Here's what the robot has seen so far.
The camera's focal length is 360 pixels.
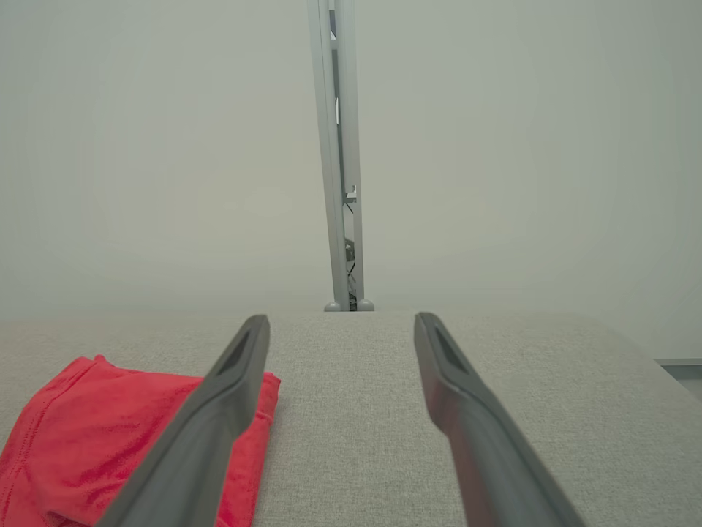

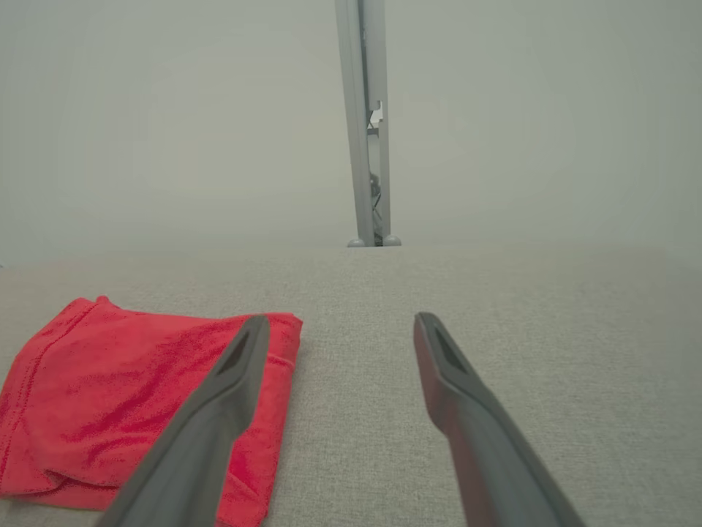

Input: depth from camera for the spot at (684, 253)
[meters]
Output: 0.719
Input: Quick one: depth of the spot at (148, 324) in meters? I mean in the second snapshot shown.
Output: 0.272
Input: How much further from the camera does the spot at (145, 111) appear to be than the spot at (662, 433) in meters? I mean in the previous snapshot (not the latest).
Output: 0.409
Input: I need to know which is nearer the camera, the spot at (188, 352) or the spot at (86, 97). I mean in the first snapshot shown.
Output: spot at (188, 352)
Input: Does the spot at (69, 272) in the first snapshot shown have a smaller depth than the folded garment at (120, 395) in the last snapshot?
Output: Nope.
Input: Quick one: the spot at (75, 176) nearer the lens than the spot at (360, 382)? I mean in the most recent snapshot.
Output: Nope.
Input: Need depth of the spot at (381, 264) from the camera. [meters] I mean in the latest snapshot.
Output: 0.432
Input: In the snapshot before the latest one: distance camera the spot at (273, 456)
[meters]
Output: 0.285
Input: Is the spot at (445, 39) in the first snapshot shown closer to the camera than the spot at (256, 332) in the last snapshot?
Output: Nope.
